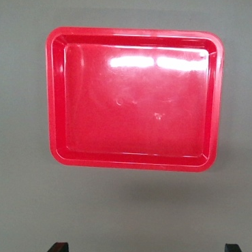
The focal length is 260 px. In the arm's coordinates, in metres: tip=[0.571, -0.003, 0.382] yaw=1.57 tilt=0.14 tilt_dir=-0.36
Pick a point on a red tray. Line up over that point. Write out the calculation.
Red tray: pixel (135, 99)
Spot straight below the gripper: (168, 138)
Offset right in the image ~ -0.065 m
Offset up in the image ~ 0.080 m
Image right, in the arm's axes = (cos(yaw), sin(yaw)) = (cos(1.57), sin(1.57)) = (0.001, 1.000)
Image up, in the arm's axes = (-sin(yaw), cos(yaw)) = (-1.000, 0.001)
Move = offset right * image right + offset up * image up = -0.065 * (0.001, 1.000) + 0.080 * (-1.000, 0.001) = (-0.080, -0.065) m
New position = tip + move = (0.571, -0.003) + (-0.080, -0.065) = (0.491, -0.068) m
Distance to move = sqrt((-0.080)**2 + (-0.065)**2) = 0.103 m
Lined up before the move (within 0.02 m)? 0.103 >= 0.02, so no
